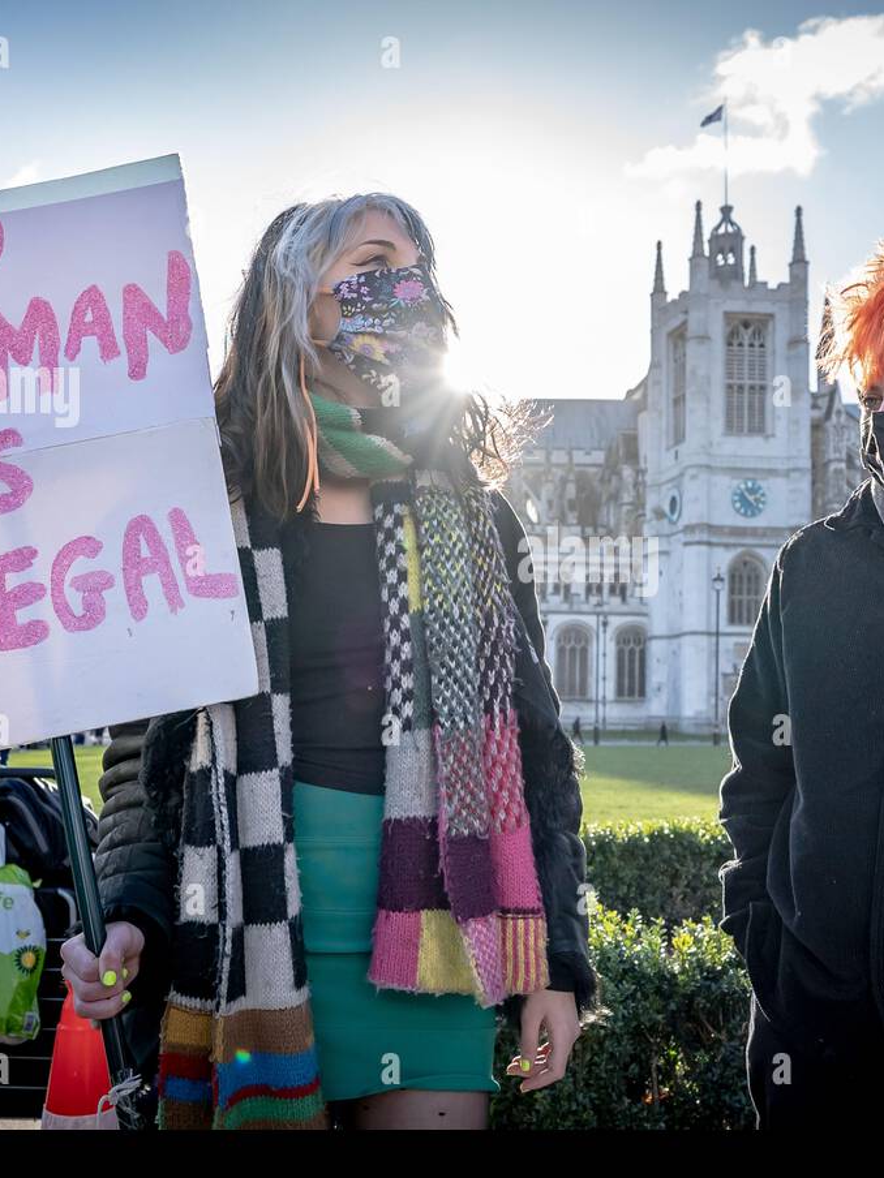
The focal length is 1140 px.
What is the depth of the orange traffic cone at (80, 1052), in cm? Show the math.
Edge pixels: (68, 991), (67, 1130)
Physical size ≈ 24.5 cm
Size in pixels = √((68 - 67)² + (1130 - 991)²) = 139 px
Depth = focal length × physical size / size in pixels = 1140 × 24.5 / 139 = 200.9 cm
